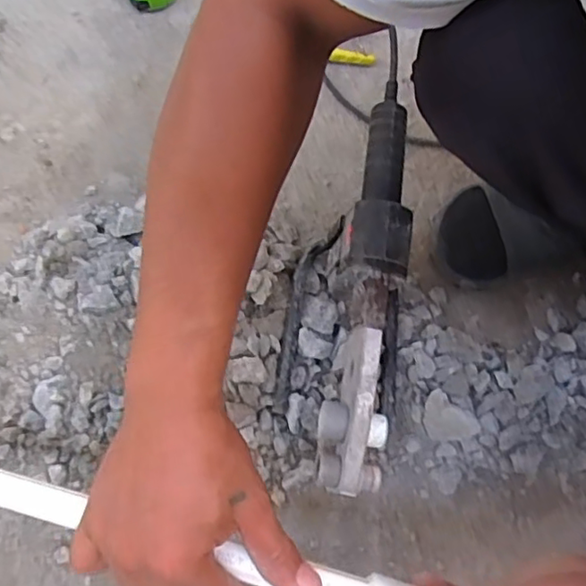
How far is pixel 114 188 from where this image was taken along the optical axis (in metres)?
0.60

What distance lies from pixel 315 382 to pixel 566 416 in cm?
22.8

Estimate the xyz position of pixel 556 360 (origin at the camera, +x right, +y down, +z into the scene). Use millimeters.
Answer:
(245, 61, 577)

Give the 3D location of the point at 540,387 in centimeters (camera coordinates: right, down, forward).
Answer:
(22.2, 8.2, 55.6)

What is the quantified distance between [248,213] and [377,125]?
0.24m

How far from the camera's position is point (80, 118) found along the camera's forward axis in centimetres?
62.3

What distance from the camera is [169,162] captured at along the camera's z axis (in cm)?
30.7

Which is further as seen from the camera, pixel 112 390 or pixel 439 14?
pixel 112 390

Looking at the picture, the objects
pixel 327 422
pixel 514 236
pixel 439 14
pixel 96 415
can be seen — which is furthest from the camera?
pixel 514 236

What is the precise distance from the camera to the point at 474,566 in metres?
0.55

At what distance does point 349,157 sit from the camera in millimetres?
634

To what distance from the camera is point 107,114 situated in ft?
2.05

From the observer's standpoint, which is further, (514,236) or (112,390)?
(514,236)

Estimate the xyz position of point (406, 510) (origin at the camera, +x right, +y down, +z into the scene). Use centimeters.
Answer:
(10.0, 19.0, 55.8)

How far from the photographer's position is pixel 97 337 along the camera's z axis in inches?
21.12

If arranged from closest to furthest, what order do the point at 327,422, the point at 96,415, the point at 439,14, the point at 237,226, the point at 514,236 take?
1. the point at 439,14
2. the point at 237,226
3. the point at 327,422
4. the point at 96,415
5. the point at 514,236

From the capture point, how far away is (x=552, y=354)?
0.59 metres

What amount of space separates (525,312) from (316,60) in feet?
1.29

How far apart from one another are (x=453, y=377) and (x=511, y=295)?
0.370 ft

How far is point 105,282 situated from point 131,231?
6.5 cm

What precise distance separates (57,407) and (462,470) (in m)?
0.37

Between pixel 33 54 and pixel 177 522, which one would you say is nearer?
pixel 177 522

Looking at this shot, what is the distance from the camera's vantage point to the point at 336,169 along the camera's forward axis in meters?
0.63
